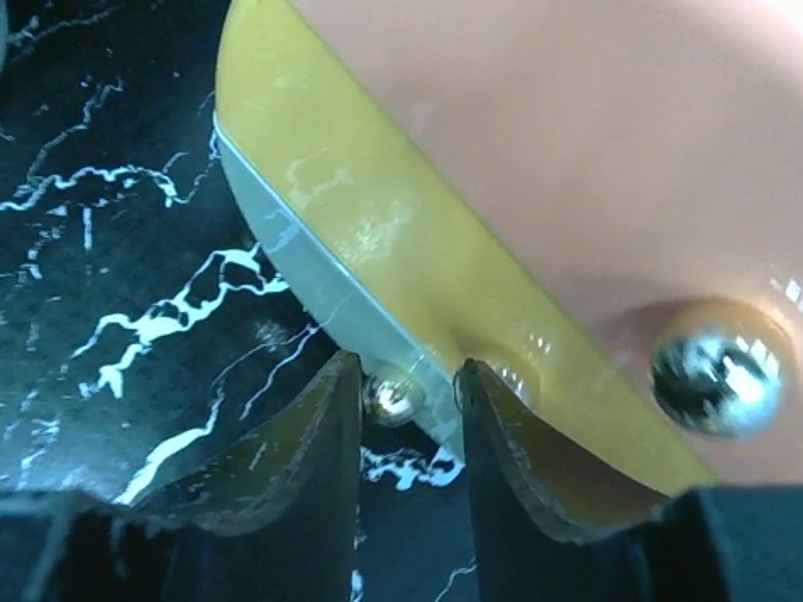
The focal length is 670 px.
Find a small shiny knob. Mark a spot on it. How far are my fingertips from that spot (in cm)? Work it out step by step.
Where the fingertips would meet: at (410, 378), depth ≈ 14.9 cm
Small shiny knob: at (722, 362), depth ≈ 10.3 cm
Forward = object depth − fingertip depth = 10.3 − 14.9 = -4.6 cm
Right of the fingertips ≈ 4.9 cm
Down from the fingertips ≈ -0.9 cm
Straight-line distance = √(forward² + right² + down²) = √((-4.6)² + 4.9² + (-0.9)²) = 6.8 cm
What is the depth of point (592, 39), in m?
0.096
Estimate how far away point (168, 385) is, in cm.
27.2
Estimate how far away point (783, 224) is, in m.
0.094
